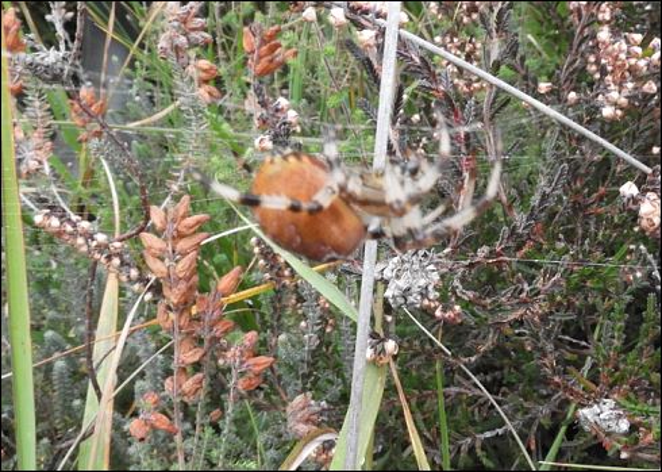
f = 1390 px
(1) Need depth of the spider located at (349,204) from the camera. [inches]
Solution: 6.1 in.
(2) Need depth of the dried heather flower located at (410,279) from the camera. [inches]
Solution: 7.7 in.
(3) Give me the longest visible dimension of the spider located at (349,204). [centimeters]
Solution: 3.0 cm.
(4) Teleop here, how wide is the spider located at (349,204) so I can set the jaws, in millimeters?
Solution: 13 mm.
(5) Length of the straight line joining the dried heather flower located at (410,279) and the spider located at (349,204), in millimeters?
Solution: 41 mm.
